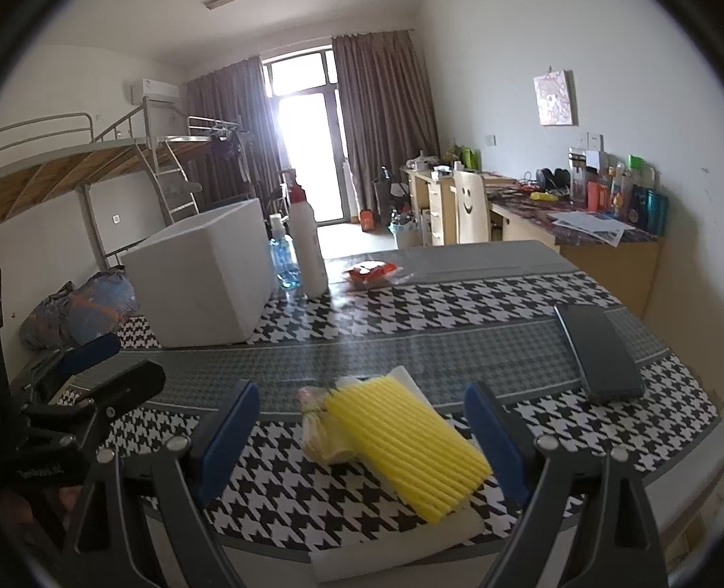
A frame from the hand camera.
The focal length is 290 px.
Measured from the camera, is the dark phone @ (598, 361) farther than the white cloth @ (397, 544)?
yep

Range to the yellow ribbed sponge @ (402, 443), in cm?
Estimated at 15.8 centimetres.

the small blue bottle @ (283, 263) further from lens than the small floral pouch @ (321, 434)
yep

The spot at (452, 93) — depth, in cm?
I'd say 235.9 centimetres.

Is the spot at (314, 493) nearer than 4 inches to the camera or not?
nope

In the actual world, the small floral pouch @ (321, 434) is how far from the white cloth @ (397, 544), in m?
Roughly 0.091 metres in a straight line.

